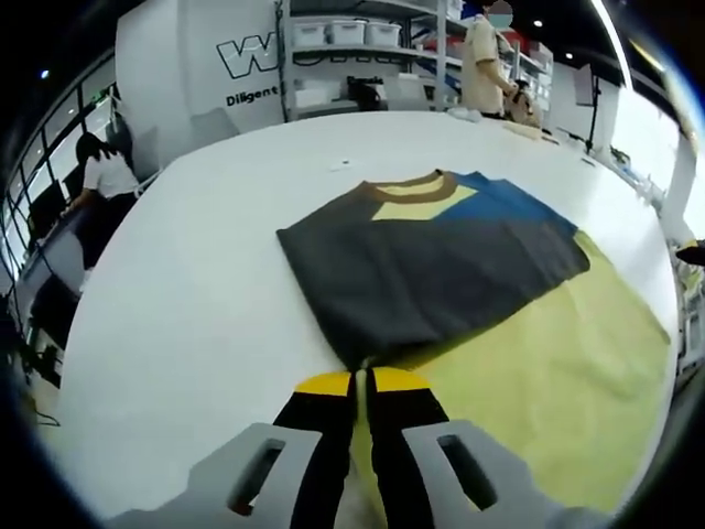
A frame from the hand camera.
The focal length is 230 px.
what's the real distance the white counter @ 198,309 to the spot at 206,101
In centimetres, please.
approximately 244.4 cm
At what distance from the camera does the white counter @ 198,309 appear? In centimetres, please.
approximately 15.4 cm
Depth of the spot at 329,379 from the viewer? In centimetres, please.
approximately 9.5 cm
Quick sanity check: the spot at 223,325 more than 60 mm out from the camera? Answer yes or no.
yes
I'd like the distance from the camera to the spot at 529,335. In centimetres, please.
approximately 12.6 cm
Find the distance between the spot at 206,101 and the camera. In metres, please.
approximately 1.460 m
